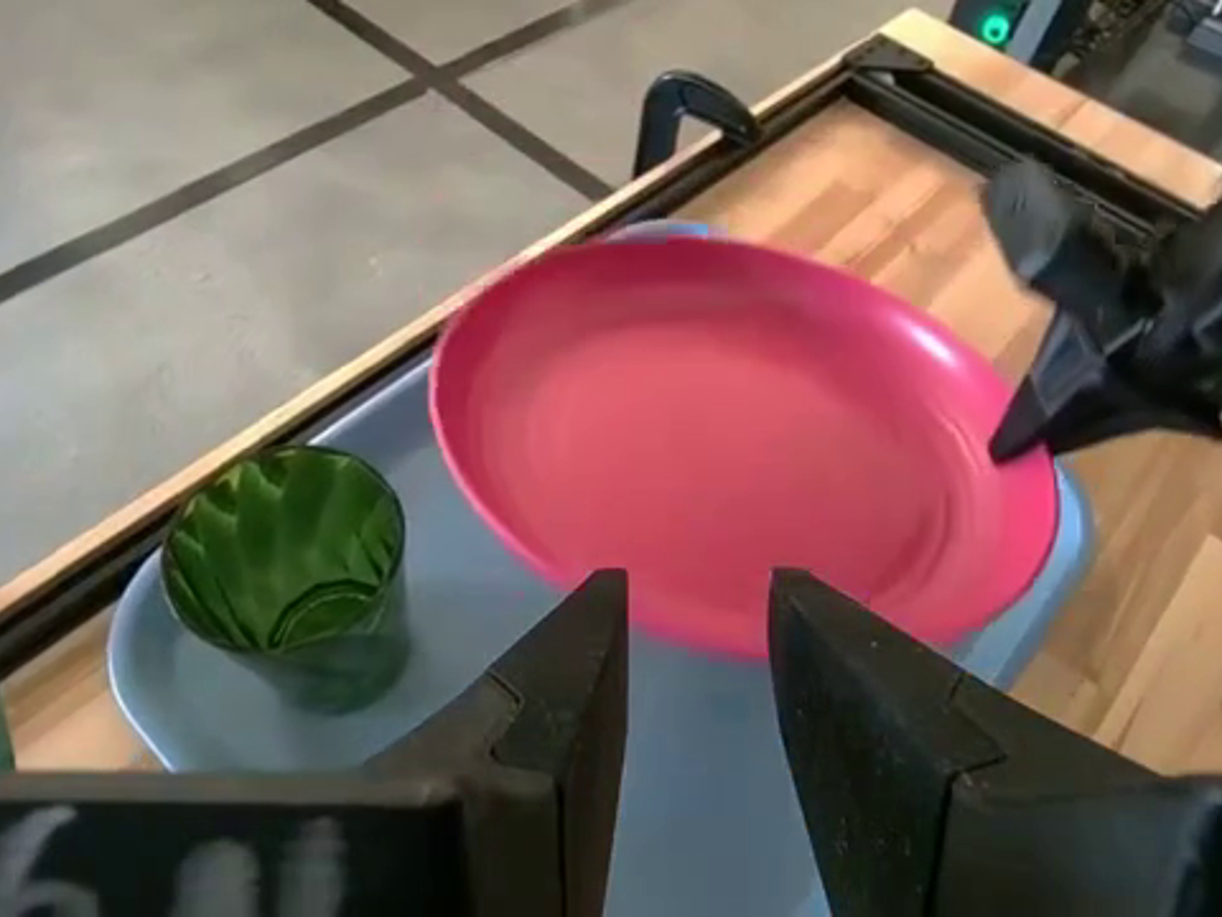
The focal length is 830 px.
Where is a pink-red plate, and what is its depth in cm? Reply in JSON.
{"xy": [714, 419], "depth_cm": 36.0}
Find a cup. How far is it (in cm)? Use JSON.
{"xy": [283, 548], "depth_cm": 36.3}
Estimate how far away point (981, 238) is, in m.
0.64
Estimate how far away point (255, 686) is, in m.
0.39
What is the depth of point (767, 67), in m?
2.38
